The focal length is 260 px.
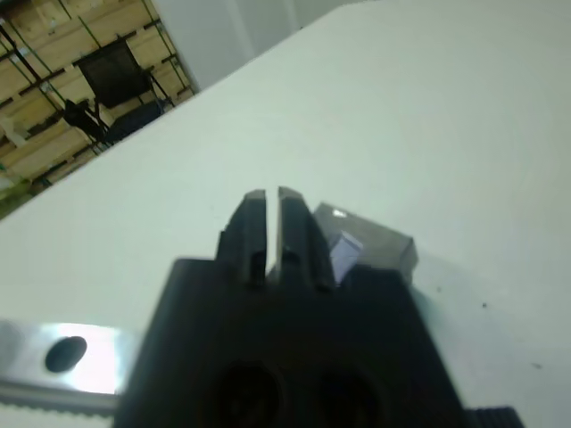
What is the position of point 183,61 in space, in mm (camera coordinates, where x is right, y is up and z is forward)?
(-824, 1473, 2504)

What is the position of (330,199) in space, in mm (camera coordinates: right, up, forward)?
(50, 13, 218)

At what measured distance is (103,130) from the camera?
81.69 inches

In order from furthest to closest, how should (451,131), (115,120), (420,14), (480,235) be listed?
(115,120)
(420,14)
(451,131)
(480,235)

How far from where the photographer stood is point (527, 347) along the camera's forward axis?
110 mm

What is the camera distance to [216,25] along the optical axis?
8.114ft

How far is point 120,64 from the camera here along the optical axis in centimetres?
202.2

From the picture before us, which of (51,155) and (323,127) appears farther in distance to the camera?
(51,155)

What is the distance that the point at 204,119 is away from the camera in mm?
458

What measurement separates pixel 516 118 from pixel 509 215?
109 mm

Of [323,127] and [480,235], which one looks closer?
[480,235]

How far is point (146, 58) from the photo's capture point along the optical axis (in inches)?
95.05

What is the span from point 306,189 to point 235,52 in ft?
9.610

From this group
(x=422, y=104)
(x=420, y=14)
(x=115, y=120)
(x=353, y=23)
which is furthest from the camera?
(x=115, y=120)

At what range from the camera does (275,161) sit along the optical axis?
28.5 centimetres

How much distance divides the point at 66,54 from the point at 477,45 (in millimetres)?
2793

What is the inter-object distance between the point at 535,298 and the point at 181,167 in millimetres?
359

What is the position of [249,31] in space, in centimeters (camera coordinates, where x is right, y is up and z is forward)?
(-20.5, 183.8, 262.3)

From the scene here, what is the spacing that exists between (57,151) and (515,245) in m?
2.861

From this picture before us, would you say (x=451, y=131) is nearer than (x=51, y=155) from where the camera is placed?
Yes

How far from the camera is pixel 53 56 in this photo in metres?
2.025

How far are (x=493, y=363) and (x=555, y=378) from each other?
2.2 centimetres

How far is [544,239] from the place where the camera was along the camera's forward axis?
13.8 cm
